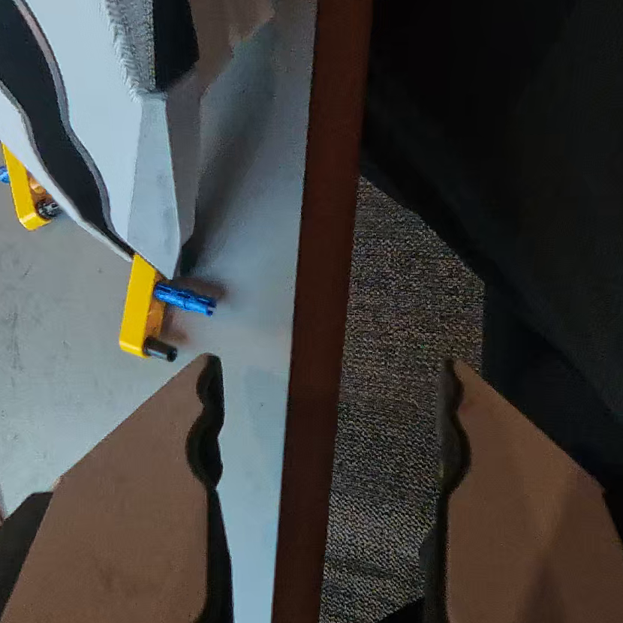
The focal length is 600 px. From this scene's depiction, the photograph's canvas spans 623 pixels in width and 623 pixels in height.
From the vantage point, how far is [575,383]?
27.5 cm

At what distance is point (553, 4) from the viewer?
0.690ft

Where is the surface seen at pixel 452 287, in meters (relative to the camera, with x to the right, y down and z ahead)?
(0.192, -0.021, 0.829)

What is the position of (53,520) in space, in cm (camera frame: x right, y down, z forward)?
(-3.7, 3.1, 8.4)

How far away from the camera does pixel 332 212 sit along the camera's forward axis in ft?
0.569

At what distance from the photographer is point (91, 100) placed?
126 millimetres

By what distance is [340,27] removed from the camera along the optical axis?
0.171 m

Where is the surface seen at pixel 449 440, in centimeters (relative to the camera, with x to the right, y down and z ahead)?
(2.4, 2.4, 10.3)

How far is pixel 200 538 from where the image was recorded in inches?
3.15

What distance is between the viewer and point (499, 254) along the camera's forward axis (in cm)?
24.6

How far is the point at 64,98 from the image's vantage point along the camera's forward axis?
130 millimetres

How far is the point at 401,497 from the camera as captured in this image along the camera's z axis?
33.25 inches
